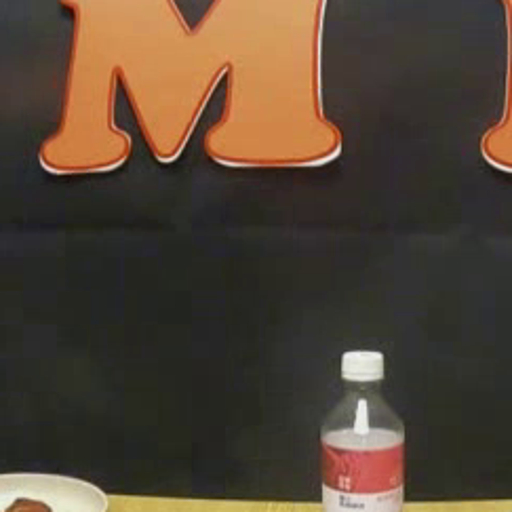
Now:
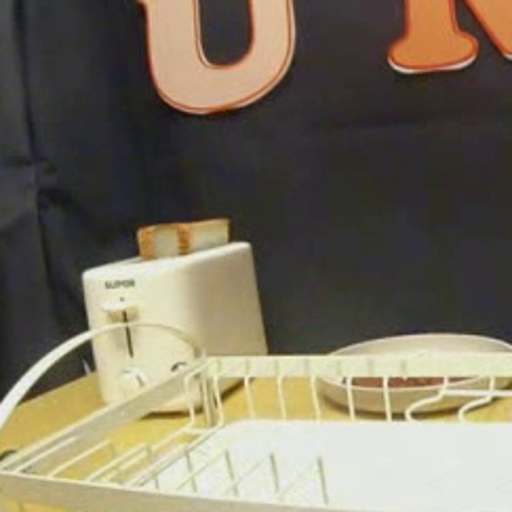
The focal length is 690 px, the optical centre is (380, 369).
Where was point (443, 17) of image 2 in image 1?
[101, 110]
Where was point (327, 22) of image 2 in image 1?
out of view
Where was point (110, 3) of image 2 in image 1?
out of view
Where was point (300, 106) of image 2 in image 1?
out of view
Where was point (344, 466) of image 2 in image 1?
out of view
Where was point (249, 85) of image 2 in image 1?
out of view
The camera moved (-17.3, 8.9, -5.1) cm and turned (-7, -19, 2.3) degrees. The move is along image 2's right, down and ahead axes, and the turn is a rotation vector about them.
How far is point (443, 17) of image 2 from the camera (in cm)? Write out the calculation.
Match in image 1: (101, 110)
Lens distortion: too large to triangulate
Depth ≈ 75.0 cm
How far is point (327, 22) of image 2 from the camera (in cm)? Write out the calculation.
Match in image 1: out of view, so can't triangulate
Depth ≈ 80.0 cm
